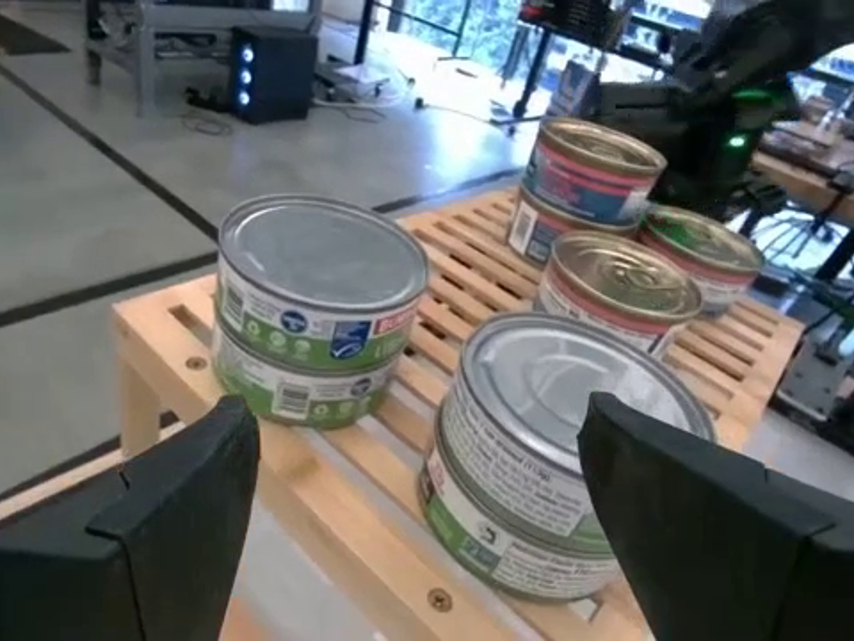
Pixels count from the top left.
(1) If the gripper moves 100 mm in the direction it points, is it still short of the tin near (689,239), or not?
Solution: Yes.
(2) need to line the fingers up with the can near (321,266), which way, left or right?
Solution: Left, judging by the image.
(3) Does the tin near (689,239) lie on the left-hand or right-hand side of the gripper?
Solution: That's right.
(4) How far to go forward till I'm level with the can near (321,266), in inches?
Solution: 4.7 in or so.
